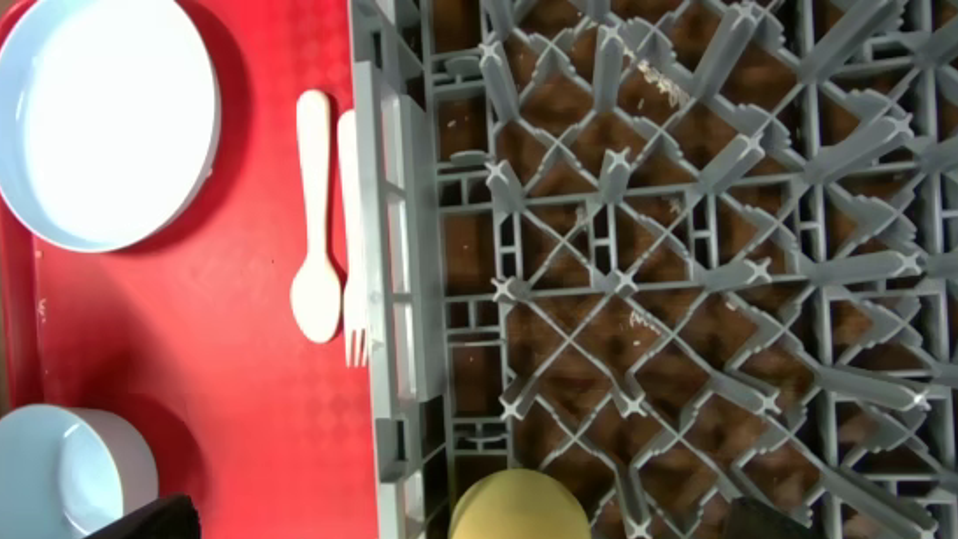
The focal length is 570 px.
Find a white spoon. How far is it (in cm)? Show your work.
Position in the image: (314, 290)
Edges: (315, 90), (315, 341)
Size in pixels = 341 - 90 = 251 px
Physical size ~ 15.9 cm
Distance = focal length * physical size / size in pixels = 570 * 15.9 / 251 = 36.1 cm
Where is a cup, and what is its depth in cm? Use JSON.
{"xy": [65, 467], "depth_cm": 40.7}
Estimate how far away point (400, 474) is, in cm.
26.3
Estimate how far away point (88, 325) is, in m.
0.405
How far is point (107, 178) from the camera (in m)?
0.398
